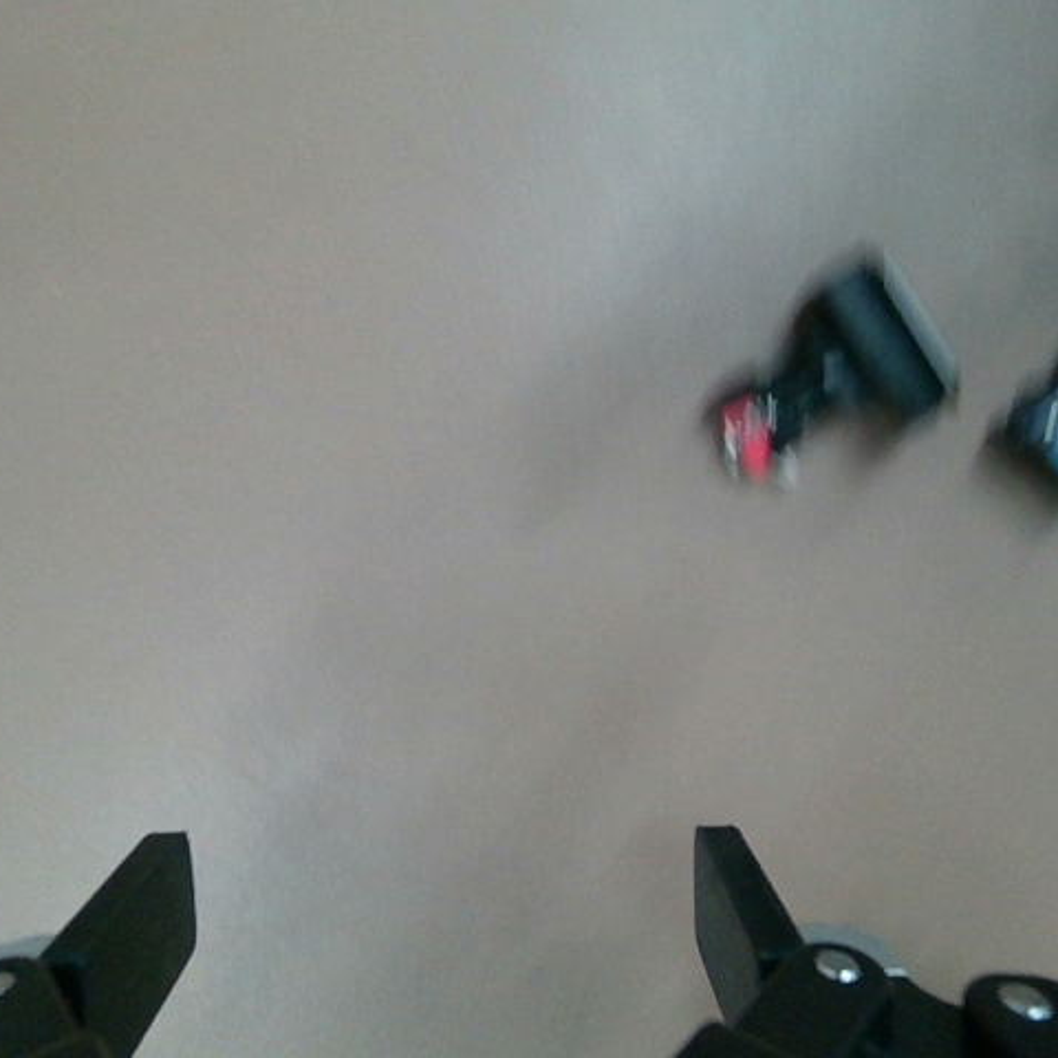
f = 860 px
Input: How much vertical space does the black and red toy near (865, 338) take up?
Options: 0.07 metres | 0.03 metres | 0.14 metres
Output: 0.03 metres
